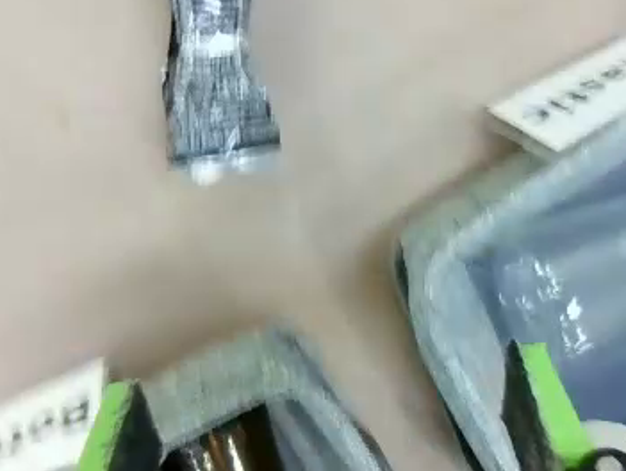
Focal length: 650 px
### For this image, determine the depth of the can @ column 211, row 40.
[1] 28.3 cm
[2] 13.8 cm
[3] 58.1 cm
1

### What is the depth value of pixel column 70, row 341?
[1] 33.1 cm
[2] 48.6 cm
1

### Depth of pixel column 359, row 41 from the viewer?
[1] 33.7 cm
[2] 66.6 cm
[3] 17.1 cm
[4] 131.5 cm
1

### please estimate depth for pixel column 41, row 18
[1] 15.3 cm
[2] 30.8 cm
2

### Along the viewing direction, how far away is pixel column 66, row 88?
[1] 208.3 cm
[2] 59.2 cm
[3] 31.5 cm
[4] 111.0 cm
3

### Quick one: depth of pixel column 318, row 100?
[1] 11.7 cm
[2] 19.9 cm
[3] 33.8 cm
3

